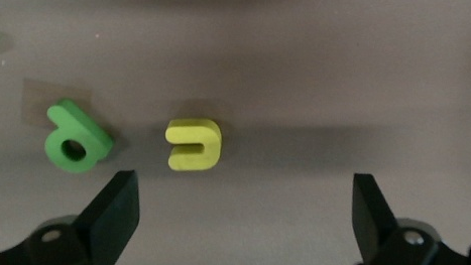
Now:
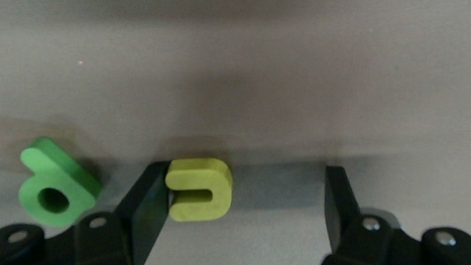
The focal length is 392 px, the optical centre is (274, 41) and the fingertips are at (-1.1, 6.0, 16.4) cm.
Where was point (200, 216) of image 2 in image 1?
[194, 166]
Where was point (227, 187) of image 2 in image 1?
[217, 141]
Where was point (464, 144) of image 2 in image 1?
[417, 111]
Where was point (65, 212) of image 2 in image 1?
[82, 160]
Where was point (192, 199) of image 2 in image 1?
[187, 151]
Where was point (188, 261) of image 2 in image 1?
[183, 206]
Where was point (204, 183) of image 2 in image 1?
[197, 138]
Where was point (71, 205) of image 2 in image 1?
[87, 154]
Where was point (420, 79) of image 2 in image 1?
[377, 54]
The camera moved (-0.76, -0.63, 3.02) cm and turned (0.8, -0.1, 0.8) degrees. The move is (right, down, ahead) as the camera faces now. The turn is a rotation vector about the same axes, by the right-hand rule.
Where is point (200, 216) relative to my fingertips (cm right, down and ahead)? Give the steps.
Same point in image 1: (194, 166)
Lens distortion: small
Corrected for the turn = (194, 166) rotated by (-0.8, 0.1, -0.8) degrees = (196, 173)
Parallax in y = 173 − 216 = -43 px
Pixels from centre = 173 − 41 = 132 px
Depth = (focal length × move down − pixels from centre × move ahead) ÷ parallax = (392 × (-0.63) − 132 × 3.02) ÷ (-43) = (-246.96 − 398.64) ÷ (-43) = -645.6 ÷ (-43) = 15.0 cm
Right of the camera = (x − centre x) × depth ÷ focal length = (200 − 274) × 15.0 ÷ 392 = -2.8 cm
Down from the camera = (y − centre y) × depth ÷ focal length = (216 − 41) × 15.0 ÷ 392 = 6.7 cm
Offset = (right, down, depth) − fingertips = (-2.8, 6.7, 15.0) − (-1.1, 6.0, 16.4) = (-1.7, 0.7, -1.4) cm
Between the fingers? yes
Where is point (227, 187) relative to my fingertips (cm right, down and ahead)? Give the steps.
Same point in image 1: (217, 141)
Lens distortion: small
Corrected for the turn = (217, 141) rotated by (-0.8, 0.1, -0.8) degrees = (219, 148)
Parallax in y = 148 − 187 = -39 px
Pixels from centre = 148 − 41 = 107 px
Depth = (focal length × move down − pixels from centre × move ahead) ÷ parallax = (392 × (-0.63) − 107 × 3.02) ÷ (-39) = (-246.96 − 323.14) ÷ (-39) = -570.1 ÷ (-39) = 14.6 cm
Right of the camera = (x − centre x) × depth ÷ focal length = (227 − 274) × 14.6 ÷ 392 = -1.8 cm
Down from the camera = (y − centre y) × depth ÷ focal length = (187 − 41) × 14.6 ÷ 392 = 5.4 cm
Offset = (right, down, depth) − fingertips = (-1.8, 5.4, 14.6) − (-1.1, 6.0, 16.4) = (-0.7, -0.6, -1.8) cm
Between the fingers? yes
